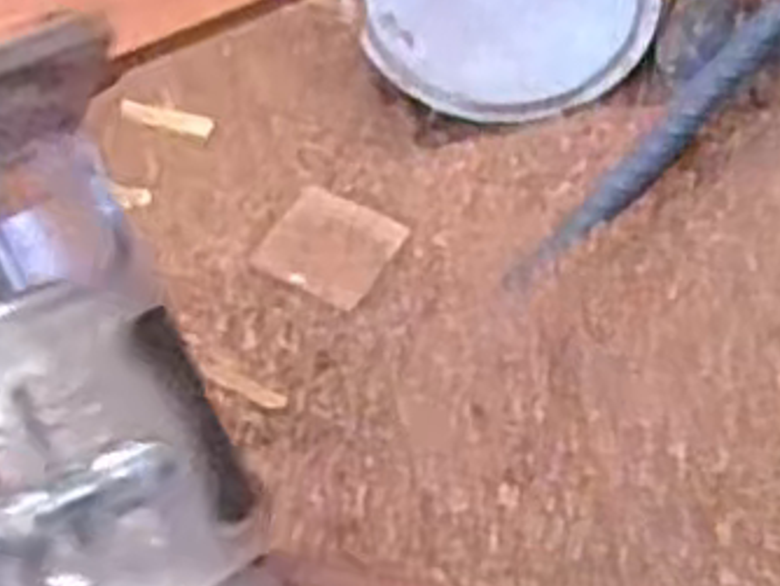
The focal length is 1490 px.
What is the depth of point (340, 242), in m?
0.850
